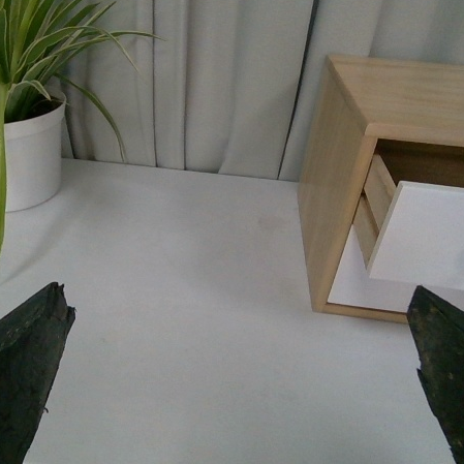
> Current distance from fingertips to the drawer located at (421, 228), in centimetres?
23.1 cm
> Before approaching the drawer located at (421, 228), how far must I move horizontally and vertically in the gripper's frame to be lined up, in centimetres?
right 14.6 cm; down 7.5 cm
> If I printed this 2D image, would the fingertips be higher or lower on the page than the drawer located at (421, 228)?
lower
